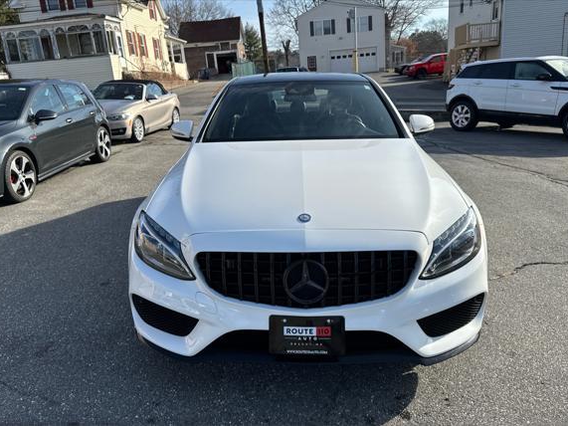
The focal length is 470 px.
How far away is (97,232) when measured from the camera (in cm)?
517

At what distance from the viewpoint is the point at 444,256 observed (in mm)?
2392

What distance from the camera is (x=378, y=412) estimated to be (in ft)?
8.10

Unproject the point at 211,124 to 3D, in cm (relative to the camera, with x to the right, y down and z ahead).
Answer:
(-61, -73, 391)

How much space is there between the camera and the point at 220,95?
4.32m

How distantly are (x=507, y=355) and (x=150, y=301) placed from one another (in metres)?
2.17

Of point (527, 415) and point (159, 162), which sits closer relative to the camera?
point (527, 415)

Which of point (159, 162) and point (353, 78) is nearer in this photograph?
point (353, 78)

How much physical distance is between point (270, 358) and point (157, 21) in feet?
147

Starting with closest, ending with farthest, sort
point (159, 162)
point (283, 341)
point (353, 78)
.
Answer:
1. point (283, 341)
2. point (353, 78)
3. point (159, 162)

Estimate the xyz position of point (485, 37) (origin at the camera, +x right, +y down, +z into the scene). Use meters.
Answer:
(12.00, -10.44, 28.25)

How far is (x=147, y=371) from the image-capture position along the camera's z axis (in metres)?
2.78

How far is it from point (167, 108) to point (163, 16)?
3591cm

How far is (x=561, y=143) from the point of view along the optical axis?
1039cm

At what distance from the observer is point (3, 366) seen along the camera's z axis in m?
2.87

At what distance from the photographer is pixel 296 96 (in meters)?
4.14

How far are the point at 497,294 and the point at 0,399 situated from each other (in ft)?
11.3

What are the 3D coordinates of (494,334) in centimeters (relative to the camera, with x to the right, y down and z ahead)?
(139, 81, 314)

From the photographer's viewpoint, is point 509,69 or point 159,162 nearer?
point 159,162

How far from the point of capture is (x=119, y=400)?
2549 millimetres

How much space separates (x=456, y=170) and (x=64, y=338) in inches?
262

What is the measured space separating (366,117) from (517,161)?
5.86 meters

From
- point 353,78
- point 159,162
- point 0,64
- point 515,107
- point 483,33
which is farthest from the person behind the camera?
point 0,64
